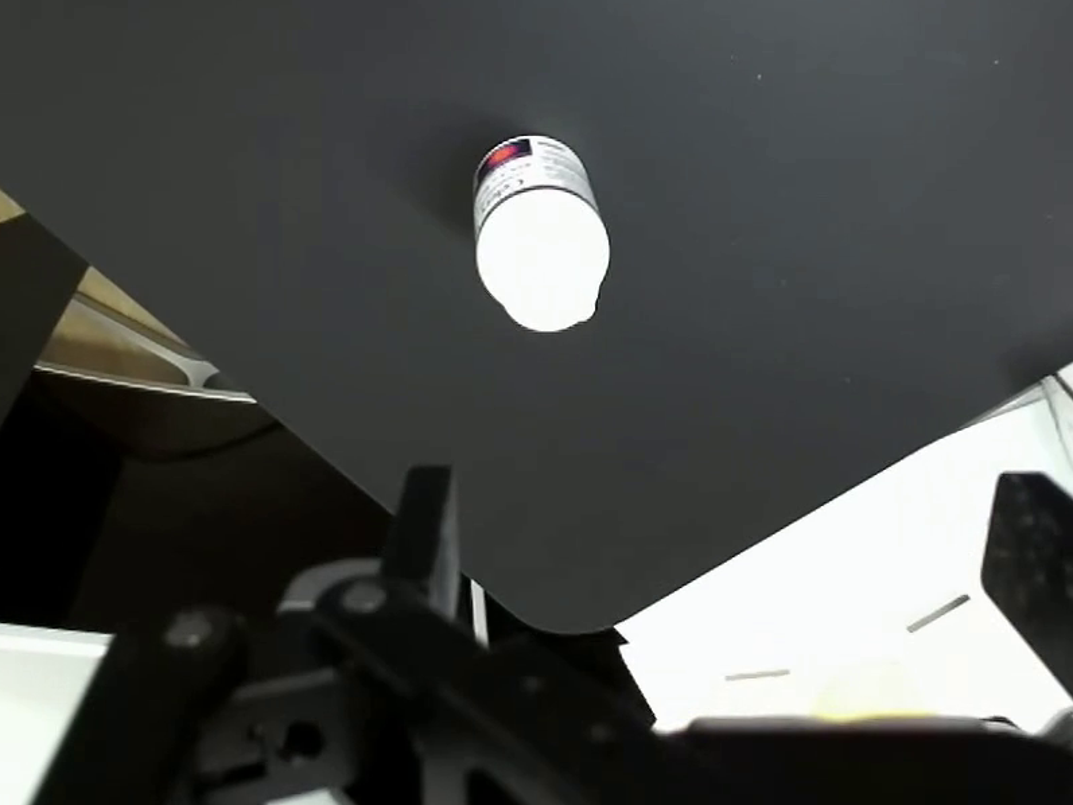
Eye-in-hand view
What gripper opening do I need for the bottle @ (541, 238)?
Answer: Around 5.5 centimeters
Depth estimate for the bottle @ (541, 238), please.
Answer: Around 40.0 centimeters
